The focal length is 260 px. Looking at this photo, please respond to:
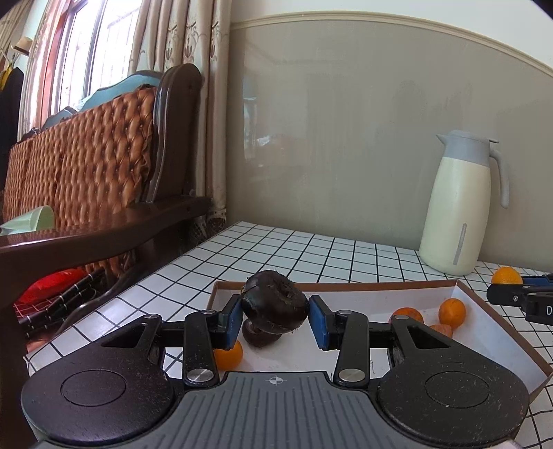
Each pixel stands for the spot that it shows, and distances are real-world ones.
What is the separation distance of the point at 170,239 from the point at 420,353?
540 millimetres

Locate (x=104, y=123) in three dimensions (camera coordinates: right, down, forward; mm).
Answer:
(-462, -309, 531)

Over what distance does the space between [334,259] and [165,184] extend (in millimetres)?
387

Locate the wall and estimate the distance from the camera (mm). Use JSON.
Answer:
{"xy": [346, 121], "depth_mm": 528}

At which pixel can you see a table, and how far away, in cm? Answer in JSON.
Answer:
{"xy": [287, 249], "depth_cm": 49.8}

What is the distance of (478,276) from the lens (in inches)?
15.85

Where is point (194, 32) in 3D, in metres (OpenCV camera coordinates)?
(-0.217, -0.544, 0.496)

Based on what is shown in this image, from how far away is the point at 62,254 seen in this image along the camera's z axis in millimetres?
254

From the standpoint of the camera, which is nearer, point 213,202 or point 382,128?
point 382,128

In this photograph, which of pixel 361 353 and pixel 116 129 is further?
pixel 116 129

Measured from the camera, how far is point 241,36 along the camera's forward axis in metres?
0.53

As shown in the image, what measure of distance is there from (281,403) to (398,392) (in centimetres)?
2.9

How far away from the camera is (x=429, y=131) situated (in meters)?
0.47

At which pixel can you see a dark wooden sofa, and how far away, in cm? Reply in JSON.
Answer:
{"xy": [104, 166], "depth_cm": 52.4}

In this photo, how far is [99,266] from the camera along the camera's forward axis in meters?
0.54

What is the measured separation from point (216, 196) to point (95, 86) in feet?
3.41

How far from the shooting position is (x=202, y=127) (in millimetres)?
583

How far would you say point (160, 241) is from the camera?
1.647 ft

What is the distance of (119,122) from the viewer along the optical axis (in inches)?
20.06

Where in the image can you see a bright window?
[90, 52]

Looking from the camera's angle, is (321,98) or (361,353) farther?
(321,98)
